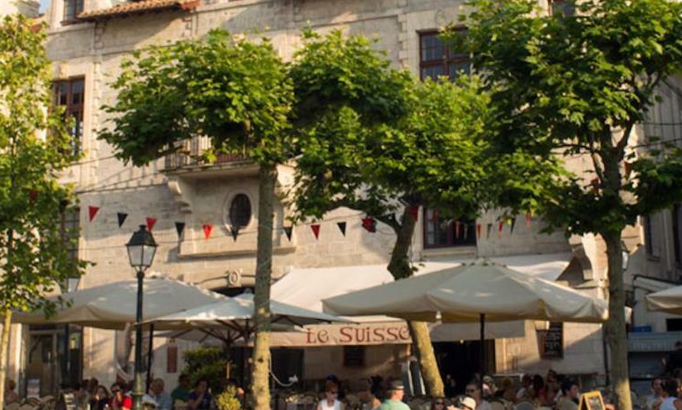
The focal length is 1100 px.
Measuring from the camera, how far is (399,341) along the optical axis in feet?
73.3

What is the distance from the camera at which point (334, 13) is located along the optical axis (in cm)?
2702

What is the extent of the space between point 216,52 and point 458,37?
11.5 feet

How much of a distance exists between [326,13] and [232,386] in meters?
13.2

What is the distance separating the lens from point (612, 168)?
586 inches

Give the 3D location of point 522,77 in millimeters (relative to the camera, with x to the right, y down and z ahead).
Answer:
(2457, -1721, 14923)

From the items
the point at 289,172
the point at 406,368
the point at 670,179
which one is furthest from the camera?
the point at 289,172

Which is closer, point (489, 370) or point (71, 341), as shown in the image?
point (489, 370)

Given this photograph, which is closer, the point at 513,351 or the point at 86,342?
the point at 513,351

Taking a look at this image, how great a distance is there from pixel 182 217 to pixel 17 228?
8669 millimetres

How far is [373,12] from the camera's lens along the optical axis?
2667 cm

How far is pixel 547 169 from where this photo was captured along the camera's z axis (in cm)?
1575

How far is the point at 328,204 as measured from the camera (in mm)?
19922

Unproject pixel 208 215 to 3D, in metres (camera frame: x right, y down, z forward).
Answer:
(-3.31, 0.27, 27.64)

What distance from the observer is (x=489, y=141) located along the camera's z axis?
52.6 feet

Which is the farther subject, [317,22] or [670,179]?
[317,22]

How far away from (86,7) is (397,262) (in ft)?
46.0

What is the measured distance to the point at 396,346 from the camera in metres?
25.4

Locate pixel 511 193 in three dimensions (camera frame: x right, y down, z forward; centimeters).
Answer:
(244, -17, 1582)

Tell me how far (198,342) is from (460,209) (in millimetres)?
9479

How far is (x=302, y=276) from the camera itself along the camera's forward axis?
2542 cm

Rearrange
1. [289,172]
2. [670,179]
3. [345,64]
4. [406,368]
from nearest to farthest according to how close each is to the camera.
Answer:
[670,179]
[345,64]
[406,368]
[289,172]

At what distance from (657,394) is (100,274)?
666 inches
